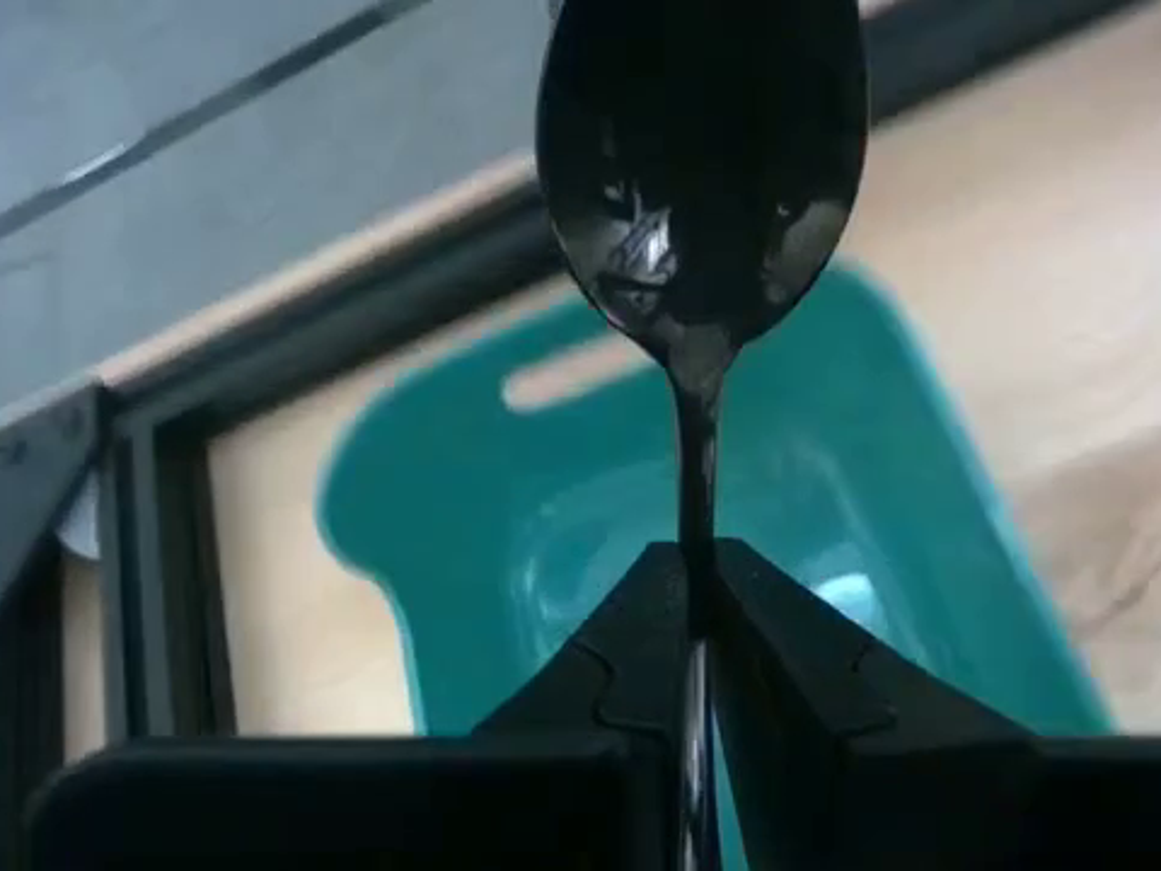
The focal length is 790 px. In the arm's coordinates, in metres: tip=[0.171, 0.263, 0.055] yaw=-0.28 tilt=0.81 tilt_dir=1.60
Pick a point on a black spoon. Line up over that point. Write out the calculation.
Black spoon: at (697, 146)
Where the gripper would land: (770, 644)
Gap right in the image ≈ 0.009 m (measured parallel to the ground, though from here the point appears left of the landing spot)
Gap up in the image ≈ 0.045 m
Image right, in the arm's axes = (cos(yaw), sin(yaw)) = (cos(-0.28), sin(-0.28)) = (0.961, -0.276)
Image up, in the arm's axes = (-sin(yaw), cos(yaw)) = (0.276, 0.961)
Move = gap right · image right + gap up · image up = 0.009 · (0.961, -0.276) + 0.045 · (0.276, 0.961) = (0.021, 0.041) m
Goal = tip + move = (0.171, 0.263) + (0.021, 0.041) = (0.192, 0.304) m
Length of the move = √(0.021² + 0.041²) = 0.046 m
Lined up to begin with (within 0.02 m)? 0.046 ≥ 0.02, so no
